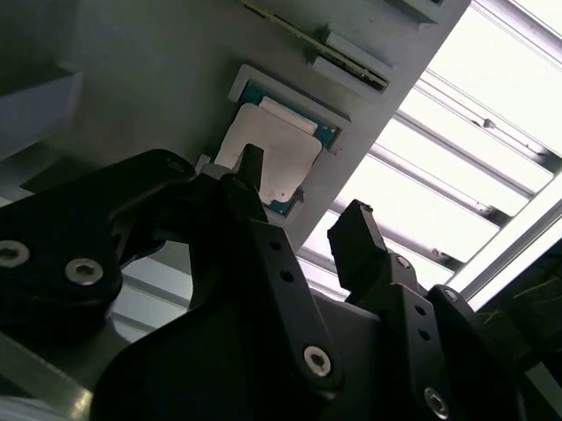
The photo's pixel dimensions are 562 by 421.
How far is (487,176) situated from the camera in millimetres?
197

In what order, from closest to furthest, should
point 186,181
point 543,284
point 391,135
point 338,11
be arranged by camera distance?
1. point 186,181
2. point 338,11
3. point 391,135
4. point 543,284

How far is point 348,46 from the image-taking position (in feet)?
0.47

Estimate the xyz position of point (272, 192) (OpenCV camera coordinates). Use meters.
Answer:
(-0.004, -0.009, 0.179)

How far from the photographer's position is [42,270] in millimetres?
59

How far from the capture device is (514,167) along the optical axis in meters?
0.19

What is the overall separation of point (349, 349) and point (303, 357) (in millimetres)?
20

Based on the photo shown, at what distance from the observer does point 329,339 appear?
0.224ft

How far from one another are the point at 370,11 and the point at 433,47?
0.03 m

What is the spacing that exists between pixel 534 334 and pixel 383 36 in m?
1.46

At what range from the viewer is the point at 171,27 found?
0.15 metres

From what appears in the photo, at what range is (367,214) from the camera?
143 millimetres

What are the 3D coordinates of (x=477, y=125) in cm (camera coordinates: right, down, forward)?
(10.3, -4.5, 18.3)

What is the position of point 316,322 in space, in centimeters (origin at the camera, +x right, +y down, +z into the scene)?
(0.7, 2.2, 7.0)

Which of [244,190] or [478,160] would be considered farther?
[478,160]

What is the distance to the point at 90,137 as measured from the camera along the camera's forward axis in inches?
7.16

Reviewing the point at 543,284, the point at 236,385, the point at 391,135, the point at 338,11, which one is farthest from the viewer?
the point at 543,284

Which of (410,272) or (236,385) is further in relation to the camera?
(410,272)

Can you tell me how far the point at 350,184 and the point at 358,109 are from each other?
0.147 ft

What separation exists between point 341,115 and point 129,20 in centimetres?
10.5

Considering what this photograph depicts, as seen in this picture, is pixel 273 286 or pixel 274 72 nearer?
pixel 273 286

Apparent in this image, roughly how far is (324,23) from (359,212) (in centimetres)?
8.4

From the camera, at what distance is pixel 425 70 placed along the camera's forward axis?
0.17 metres
